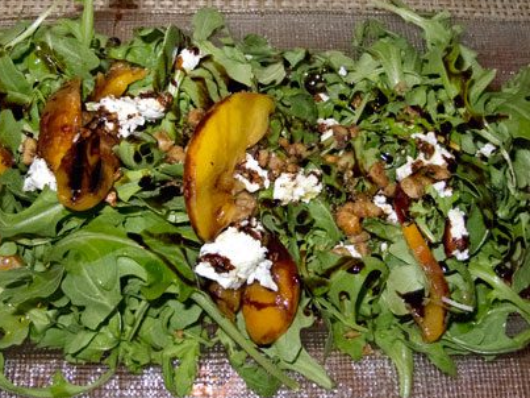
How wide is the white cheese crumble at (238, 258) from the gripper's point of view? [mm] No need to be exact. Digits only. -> 27
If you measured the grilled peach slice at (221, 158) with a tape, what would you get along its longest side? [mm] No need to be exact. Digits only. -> 60
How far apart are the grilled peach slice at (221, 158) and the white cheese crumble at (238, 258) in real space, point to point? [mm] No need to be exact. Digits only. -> 43
